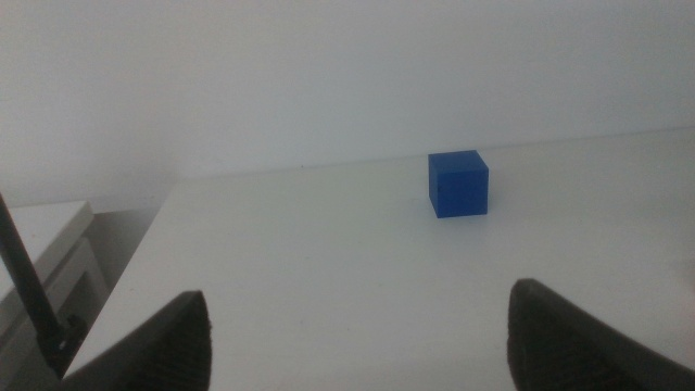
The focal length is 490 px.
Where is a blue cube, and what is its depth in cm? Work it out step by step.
Location: (459, 175)
Endpoints: (456, 152), (461, 215)
Size in pixels = sqrt((461 - 456)^2 + (215 - 152)^2) = 63 px
Real size: about 6.6 cm
Depth = focal length * real size / size in pixels = 490 * 6.6 / 63 = 51.3 cm
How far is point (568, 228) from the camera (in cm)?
45.6
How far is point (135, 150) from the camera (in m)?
0.619
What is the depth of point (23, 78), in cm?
57.2
